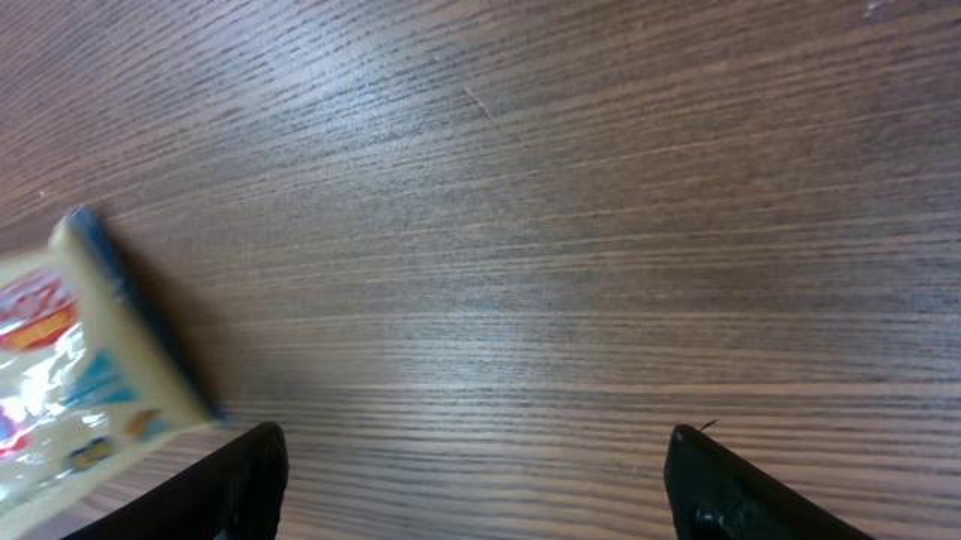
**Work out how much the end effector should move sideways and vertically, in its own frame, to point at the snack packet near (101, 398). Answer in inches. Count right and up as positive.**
(-7.7, -3.7)

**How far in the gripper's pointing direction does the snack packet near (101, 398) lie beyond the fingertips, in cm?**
12.6

